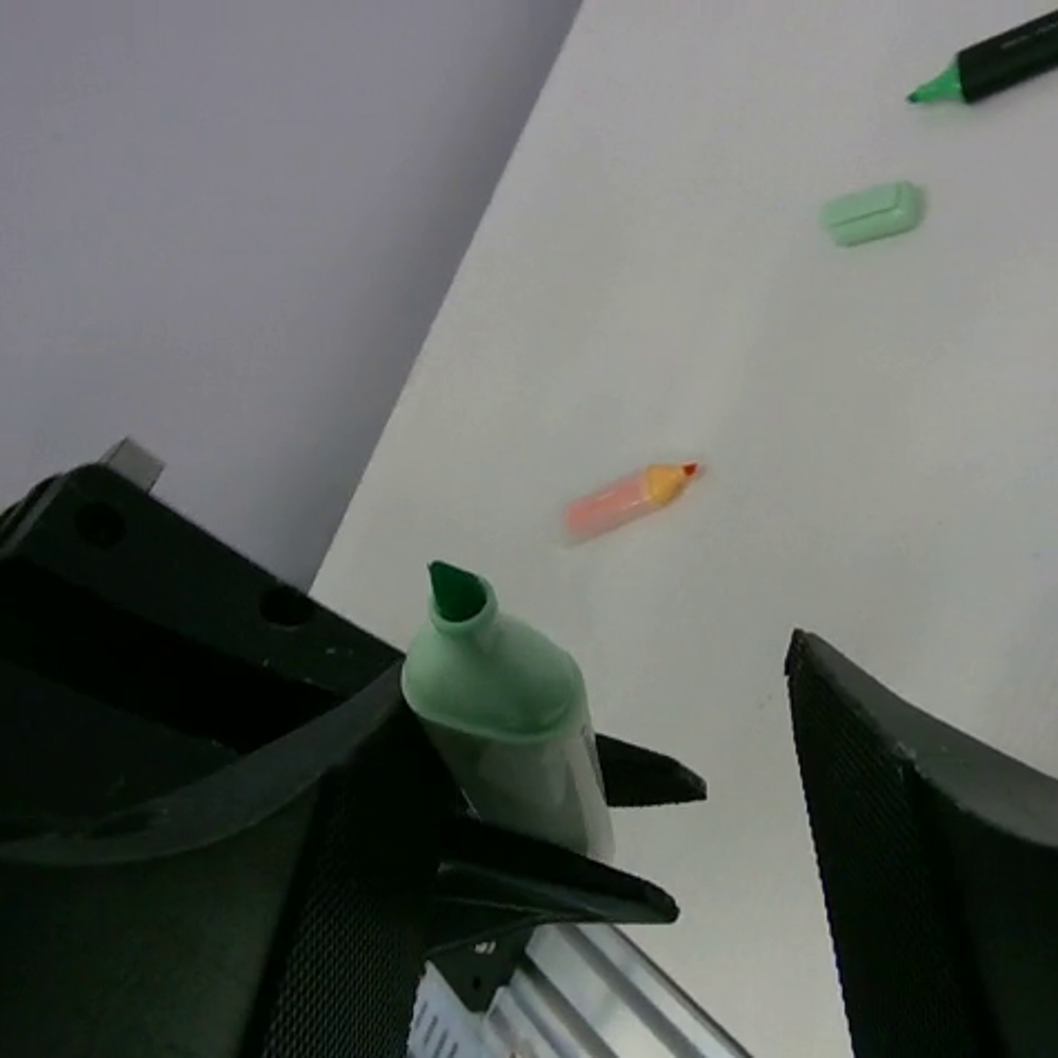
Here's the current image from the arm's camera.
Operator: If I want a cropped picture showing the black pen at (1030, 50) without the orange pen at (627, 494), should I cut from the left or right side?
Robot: left
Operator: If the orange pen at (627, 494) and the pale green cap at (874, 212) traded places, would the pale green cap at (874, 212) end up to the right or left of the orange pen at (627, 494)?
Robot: left
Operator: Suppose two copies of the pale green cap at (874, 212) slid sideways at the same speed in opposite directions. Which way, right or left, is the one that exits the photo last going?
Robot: left
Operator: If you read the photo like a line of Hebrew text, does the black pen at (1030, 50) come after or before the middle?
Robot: before
